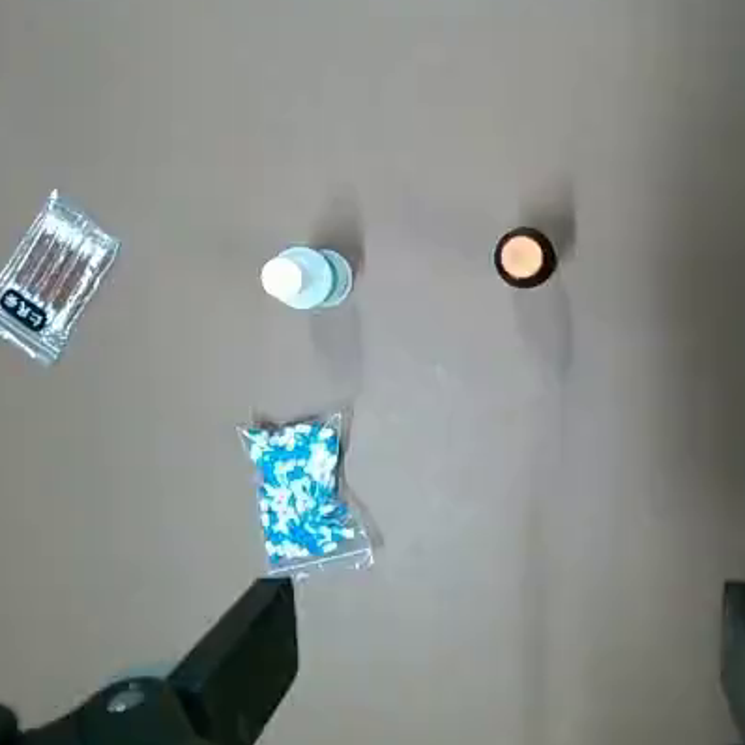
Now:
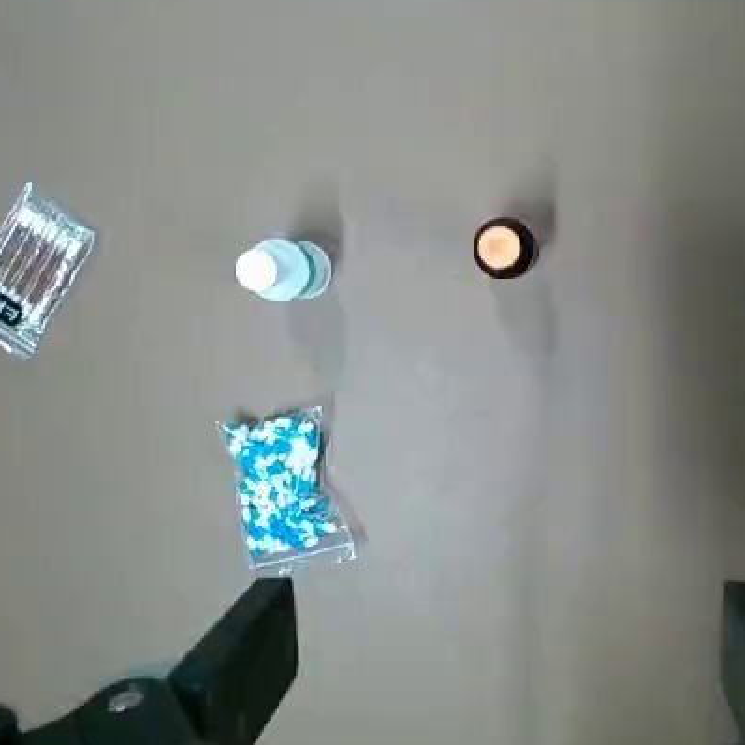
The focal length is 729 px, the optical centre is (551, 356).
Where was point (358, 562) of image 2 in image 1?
[375, 567]
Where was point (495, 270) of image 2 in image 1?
[516, 279]
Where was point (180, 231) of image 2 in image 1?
[203, 238]
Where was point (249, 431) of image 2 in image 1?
[270, 437]
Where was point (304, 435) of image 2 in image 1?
[323, 441]
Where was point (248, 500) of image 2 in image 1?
[267, 506]
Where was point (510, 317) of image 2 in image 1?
[528, 325]
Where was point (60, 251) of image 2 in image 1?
[85, 258]
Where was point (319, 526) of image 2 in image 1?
[337, 532]
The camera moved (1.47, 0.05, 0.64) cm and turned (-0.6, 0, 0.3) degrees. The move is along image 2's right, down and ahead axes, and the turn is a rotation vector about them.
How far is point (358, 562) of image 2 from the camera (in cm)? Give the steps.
In image 1: (375, 567)
Lens distortion: small
Without the rotation = (375, 567) rotated by (0.6, 0, -0.3) degrees = (377, 560)
Disparity in x = 377 - 358 = 19 px
Pixels from centre = 377 - 551 = -174 px
Depth = (focal length * move right - pixels from centre * move ahead) / disparity = (729 * 1.47 - (-174) * 0.64) / 19 = (1071.63 - (-111.36)) / 19 = 1182.99 / 19 = 62.3 cm
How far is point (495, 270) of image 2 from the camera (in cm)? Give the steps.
In image 1: (516, 279)
Lens distortion: small
Without the rotation = (516, 279) rotated by (0.6, 0, -0.3) degrees = (516, 271)
Disparity in x = 516 - 495 = 21 px
Pixels from centre = 516 - 551 = -35 px
Depth = (focal length * move right - pixels from centre * move ahead) / disparity = (729 * 1.47 - (-35) * 0.64) / 21 = (1071.63 - (-22.4)) / 21 = 1094.03 / 21 = 52.1 cm
